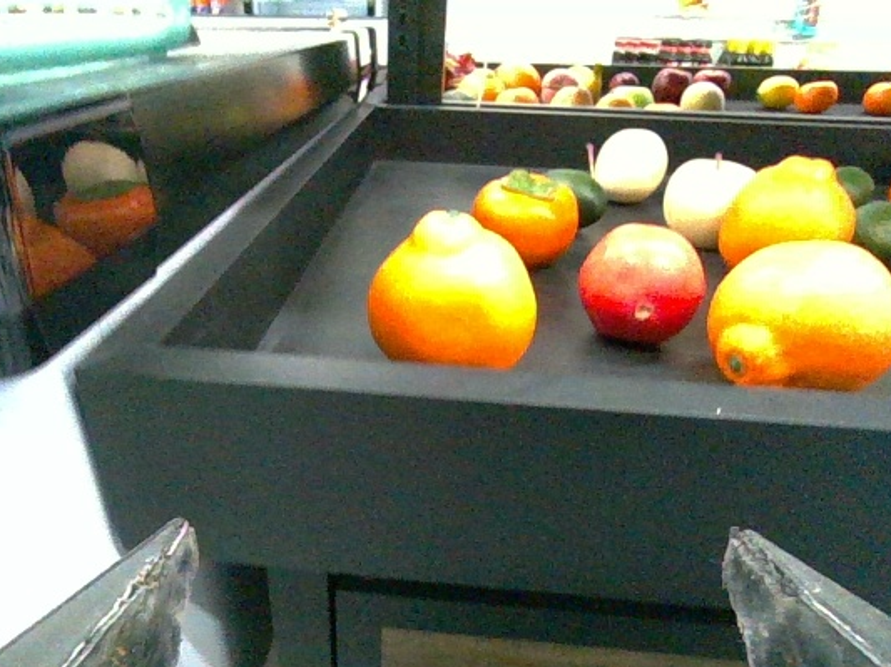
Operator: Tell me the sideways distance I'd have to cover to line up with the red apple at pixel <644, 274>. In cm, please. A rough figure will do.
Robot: right: 13
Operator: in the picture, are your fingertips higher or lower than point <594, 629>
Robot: higher
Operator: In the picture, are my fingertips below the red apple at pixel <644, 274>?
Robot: yes
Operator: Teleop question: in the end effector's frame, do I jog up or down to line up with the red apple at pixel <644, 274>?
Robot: down
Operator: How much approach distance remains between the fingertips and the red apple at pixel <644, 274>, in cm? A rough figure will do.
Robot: 28
